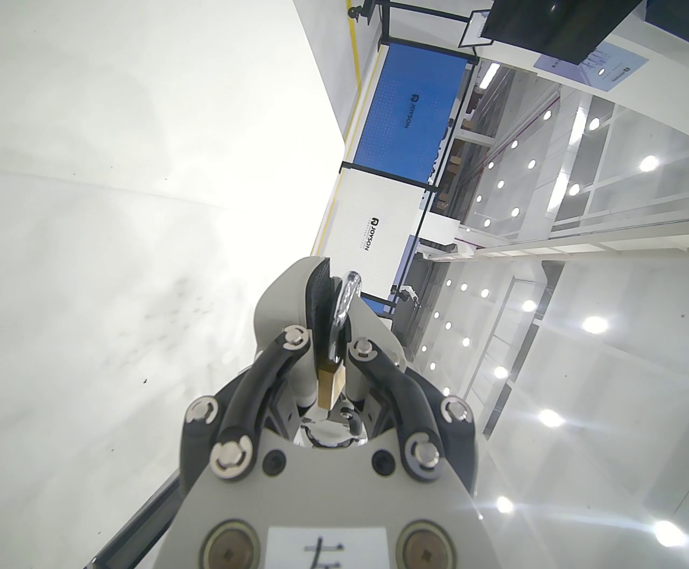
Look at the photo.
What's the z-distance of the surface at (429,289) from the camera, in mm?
7208 mm.

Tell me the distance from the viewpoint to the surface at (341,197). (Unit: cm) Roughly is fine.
326 cm.

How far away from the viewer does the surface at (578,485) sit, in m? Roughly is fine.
3.36 m.

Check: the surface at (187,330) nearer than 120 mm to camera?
No.

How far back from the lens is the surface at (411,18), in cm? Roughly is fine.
250 cm.

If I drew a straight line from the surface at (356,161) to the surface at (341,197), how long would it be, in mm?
465 mm.

